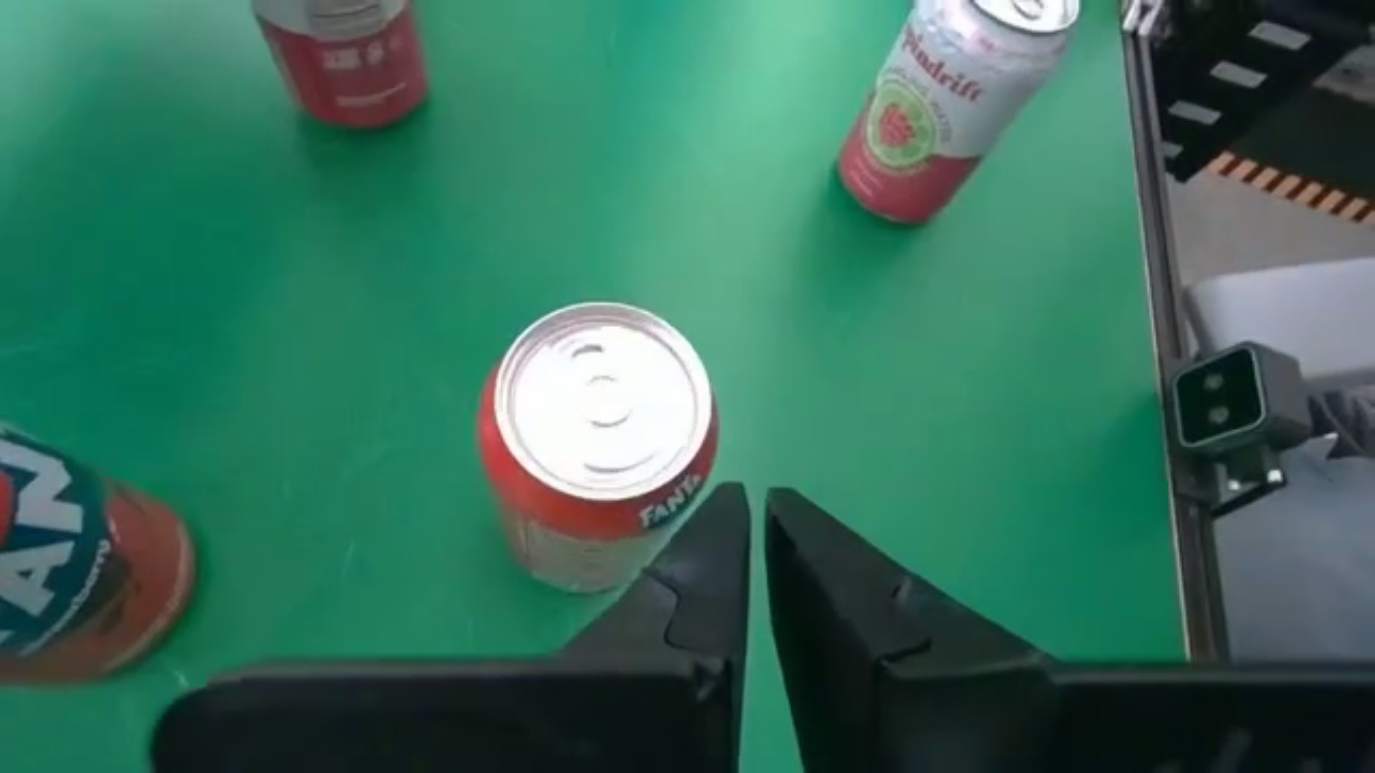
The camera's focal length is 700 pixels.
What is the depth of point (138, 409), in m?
0.268
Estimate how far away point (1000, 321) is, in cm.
36.6
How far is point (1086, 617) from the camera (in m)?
0.309
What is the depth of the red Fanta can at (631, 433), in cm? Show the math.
Actual size ≈ 6.0 cm
Edges: (488, 481), (714, 406)
Size in the image = √((714 − 488)² + (481 − 406)²) = 238 px
Depth = focal length × actual size / size in the image = 700 × 6.0 / 238 = 17.6 cm
